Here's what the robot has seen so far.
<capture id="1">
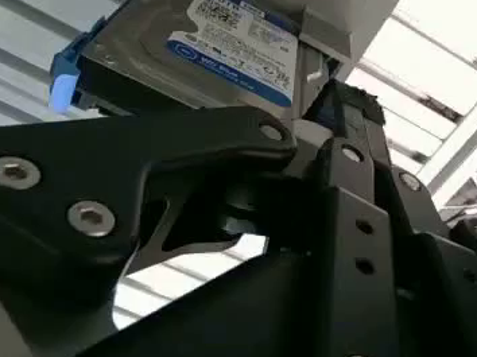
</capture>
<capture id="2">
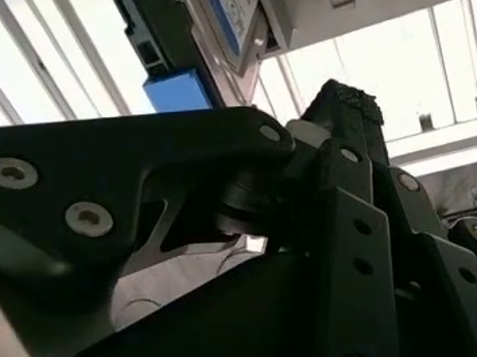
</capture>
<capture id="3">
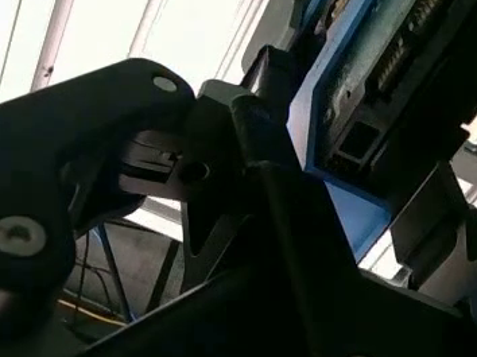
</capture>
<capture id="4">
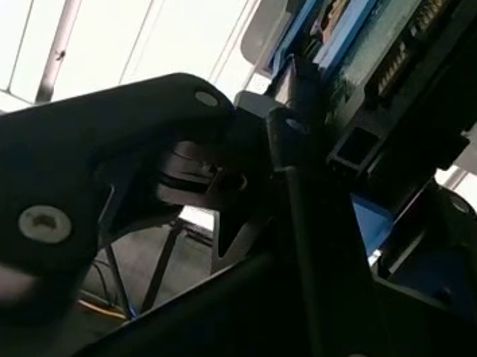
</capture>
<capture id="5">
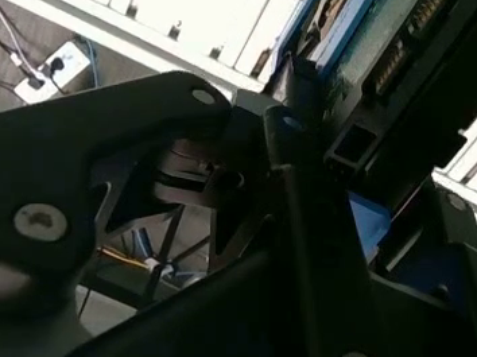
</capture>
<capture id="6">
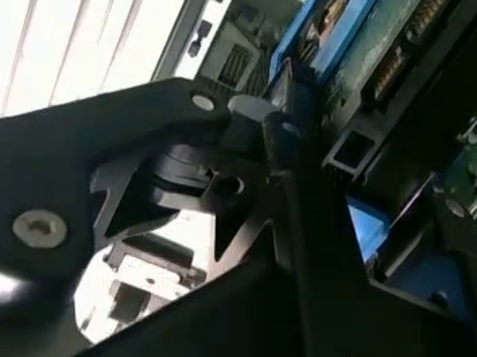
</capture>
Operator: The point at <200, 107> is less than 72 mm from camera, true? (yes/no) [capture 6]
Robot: no
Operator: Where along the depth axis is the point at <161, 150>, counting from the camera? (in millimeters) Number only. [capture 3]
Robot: 102
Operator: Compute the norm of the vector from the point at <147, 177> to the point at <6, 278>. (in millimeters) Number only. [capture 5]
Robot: 44
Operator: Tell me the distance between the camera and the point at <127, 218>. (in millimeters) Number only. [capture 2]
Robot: 79
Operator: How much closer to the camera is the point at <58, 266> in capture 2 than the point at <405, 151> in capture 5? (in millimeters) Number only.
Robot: 39
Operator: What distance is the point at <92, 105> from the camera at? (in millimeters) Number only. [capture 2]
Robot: 391
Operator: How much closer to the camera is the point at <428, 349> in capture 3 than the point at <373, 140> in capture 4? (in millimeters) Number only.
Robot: 25
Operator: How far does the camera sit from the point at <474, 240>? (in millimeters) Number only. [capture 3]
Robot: 106
